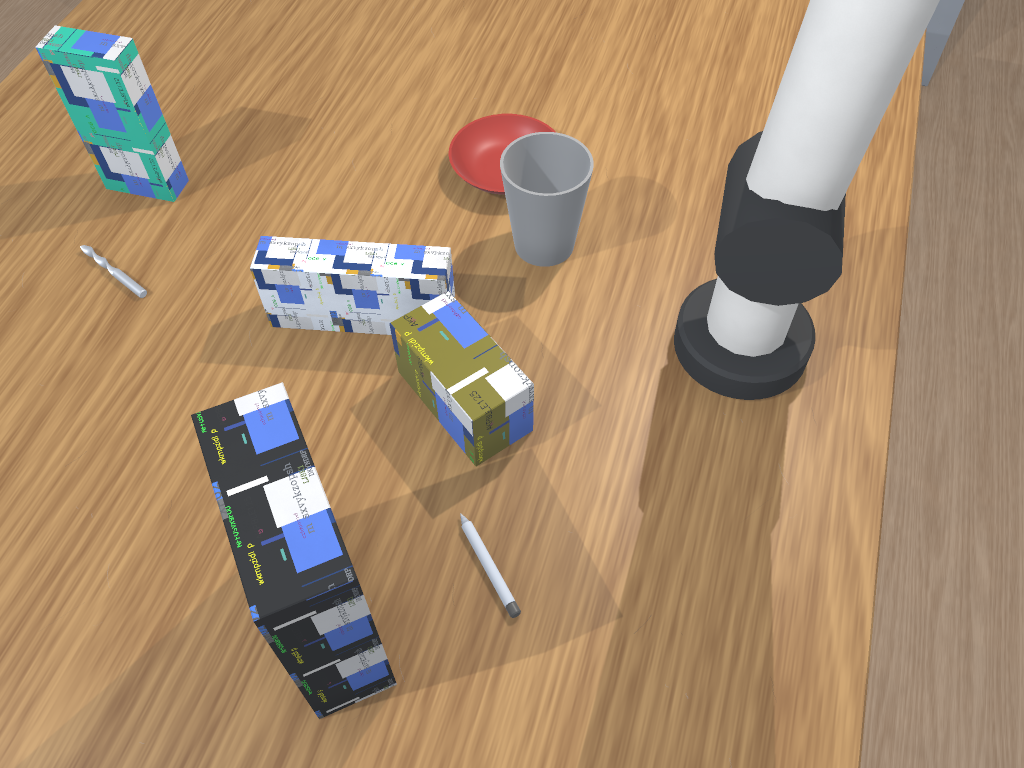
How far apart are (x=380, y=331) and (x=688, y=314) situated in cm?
29.0

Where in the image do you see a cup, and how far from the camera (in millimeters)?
(545,213), 851 millimeters

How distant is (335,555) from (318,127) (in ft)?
2.18

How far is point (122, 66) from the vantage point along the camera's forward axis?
2.789 feet

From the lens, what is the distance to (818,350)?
86.3cm

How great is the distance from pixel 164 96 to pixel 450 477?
0.63 metres

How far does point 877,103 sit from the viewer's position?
0.59 m

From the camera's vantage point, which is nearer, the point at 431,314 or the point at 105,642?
the point at 105,642

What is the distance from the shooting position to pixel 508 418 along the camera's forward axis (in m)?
0.77

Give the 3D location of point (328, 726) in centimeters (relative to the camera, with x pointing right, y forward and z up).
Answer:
(-13.5, 67.1, -25.1)

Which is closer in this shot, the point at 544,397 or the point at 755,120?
the point at 544,397

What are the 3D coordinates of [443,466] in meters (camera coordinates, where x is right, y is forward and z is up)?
(-0.060, 0.795, -0.072)

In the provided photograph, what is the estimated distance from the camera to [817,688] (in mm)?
683

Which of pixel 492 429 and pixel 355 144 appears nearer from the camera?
pixel 492 429

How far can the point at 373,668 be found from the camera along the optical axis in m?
0.64

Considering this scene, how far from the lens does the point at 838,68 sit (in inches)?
22.51

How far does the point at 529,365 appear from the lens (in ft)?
2.81

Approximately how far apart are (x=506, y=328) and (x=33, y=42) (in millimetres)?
2157
